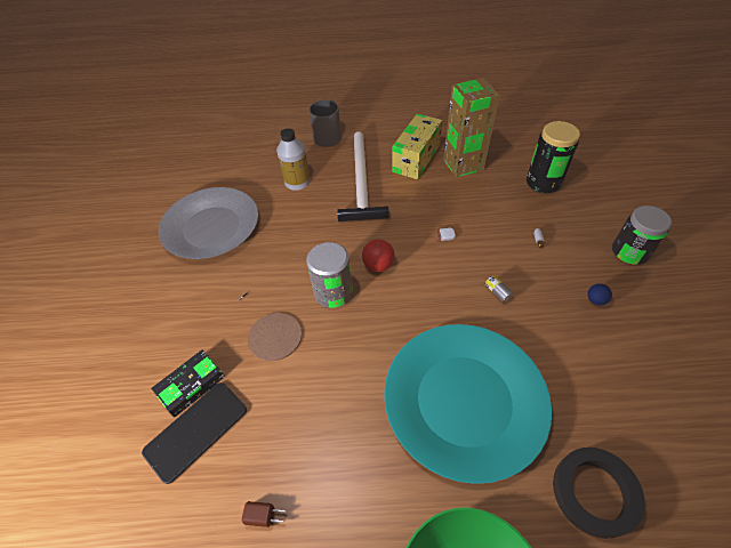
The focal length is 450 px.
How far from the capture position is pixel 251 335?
82.0cm

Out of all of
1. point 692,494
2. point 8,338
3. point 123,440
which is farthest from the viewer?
point 8,338

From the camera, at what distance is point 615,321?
811 mm

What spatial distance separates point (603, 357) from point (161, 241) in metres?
0.873

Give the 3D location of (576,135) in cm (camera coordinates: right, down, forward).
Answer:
(42.5, -28.0, 91.4)

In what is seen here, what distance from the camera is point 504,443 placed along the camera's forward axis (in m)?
0.684

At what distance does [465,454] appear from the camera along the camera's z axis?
0.676 metres

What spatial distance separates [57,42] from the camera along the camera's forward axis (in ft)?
5.094

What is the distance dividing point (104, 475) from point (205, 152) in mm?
773

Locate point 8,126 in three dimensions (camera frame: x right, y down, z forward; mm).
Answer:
(-994, -412, 1260)

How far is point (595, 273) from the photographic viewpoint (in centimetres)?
87.7

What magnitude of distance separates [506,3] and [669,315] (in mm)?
1290

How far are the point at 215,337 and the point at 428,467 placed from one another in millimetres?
435

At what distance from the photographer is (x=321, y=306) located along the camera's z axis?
0.856 meters

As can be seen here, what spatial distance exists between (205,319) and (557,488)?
2.121 ft

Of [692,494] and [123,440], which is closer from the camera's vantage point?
[692,494]

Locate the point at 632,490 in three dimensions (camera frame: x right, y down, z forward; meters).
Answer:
(0.367, 0.298, 0.624)

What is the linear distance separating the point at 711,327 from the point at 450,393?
483mm

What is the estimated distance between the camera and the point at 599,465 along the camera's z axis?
659mm

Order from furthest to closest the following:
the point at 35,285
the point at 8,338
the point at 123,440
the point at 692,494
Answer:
the point at 35,285, the point at 8,338, the point at 123,440, the point at 692,494

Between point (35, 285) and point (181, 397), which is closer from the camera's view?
point (181, 397)

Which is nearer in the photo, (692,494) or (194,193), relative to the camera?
(692,494)

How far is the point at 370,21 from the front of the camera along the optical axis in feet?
5.106
